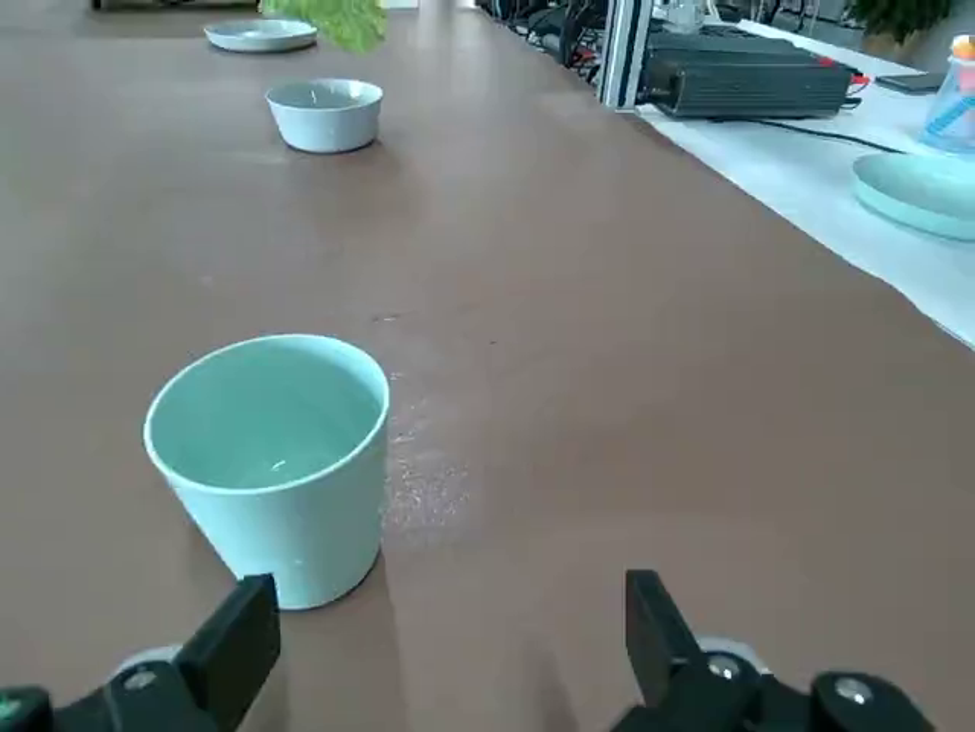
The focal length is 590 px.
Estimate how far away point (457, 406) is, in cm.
31.7
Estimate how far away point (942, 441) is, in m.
0.311
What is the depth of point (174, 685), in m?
0.097
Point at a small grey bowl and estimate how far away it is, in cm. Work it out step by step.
Position in the image: (323, 115)
Endpoints: (273, 115), (378, 115)
Size in the image = 378 - 273 = 105 px
True size: about 10.4 cm
Depth = focal length * true size / size in the image = 590 * 10.4 / 105 = 58.4 cm
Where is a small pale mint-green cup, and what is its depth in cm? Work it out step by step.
Position in the image: (265, 435)
Endpoints: (221, 350), (370, 563)
Size in the image = sqrt((370 - 221)^2 + (563 - 350)^2) = 260 px
True size: about 9.8 cm
Depth = focal length * true size / size in the image = 590 * 9.8 / 260 = 22.2 cm
